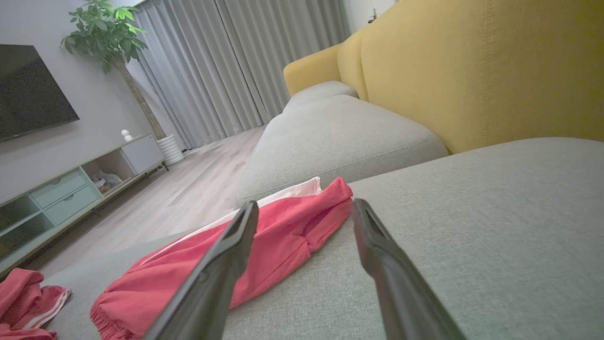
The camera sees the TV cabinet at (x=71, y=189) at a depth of 1767 millimetres.
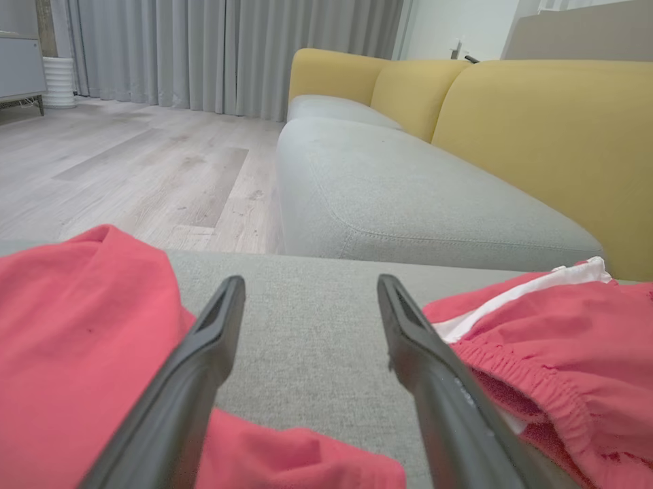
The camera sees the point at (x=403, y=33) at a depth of 3019 millimetres.
